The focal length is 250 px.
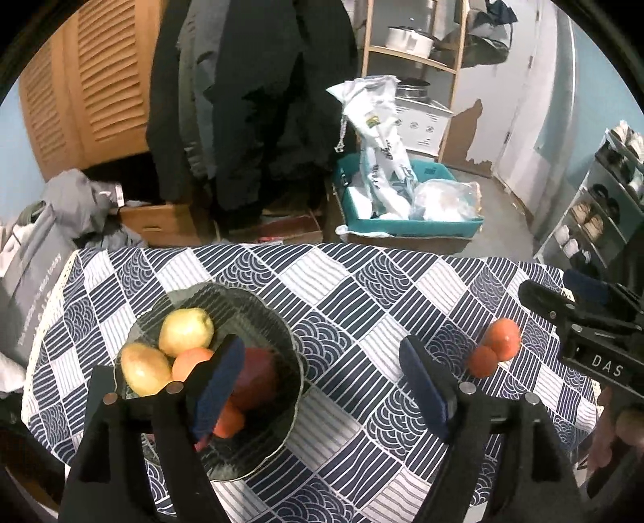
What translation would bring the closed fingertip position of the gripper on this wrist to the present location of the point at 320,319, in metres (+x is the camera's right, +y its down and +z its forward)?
(0.000, 0.026, 0.177)

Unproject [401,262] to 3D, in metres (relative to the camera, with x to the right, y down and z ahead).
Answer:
(0.128, -0.014, 0.373)

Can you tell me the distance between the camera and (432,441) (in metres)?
0.224

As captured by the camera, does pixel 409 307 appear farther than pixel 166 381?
Yes

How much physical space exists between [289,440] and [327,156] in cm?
54.5

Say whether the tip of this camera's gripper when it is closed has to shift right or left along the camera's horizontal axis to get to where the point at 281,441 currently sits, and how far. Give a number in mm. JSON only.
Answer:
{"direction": "left", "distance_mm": 42}

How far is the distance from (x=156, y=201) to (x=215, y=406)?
0.860 metres

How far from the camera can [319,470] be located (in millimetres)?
189

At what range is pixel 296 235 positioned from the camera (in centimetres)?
72.8

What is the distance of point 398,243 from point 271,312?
363mm

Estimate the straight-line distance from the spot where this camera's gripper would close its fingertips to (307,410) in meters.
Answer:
0.158

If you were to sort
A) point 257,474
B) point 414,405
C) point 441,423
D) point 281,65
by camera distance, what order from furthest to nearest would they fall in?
1. point 281,65
2. point 414,405
3. point 257,474
4. point 441,423

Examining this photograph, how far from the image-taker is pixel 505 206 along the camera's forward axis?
128.4cm

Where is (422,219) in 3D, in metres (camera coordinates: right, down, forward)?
(0.238, -0.120, 0.533)

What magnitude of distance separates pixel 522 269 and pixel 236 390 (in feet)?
1.784

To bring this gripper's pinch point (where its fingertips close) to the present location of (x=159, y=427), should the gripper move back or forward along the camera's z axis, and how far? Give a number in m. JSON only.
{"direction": "back", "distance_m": 0.079}

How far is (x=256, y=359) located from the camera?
227 mm

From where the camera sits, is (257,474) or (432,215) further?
(432,215)

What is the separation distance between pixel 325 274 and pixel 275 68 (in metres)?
0.397

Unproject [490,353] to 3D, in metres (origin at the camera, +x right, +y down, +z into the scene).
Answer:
(0.233, 0.113, 0.266)

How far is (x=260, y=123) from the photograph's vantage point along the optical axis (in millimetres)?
417

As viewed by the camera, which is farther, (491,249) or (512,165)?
(512,165)

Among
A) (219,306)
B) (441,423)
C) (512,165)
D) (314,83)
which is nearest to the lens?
(441,423)

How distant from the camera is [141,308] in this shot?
12.34 inches

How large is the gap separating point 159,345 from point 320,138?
50.3cm

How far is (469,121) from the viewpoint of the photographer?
1204 millimetres

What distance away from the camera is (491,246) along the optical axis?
3.355ft
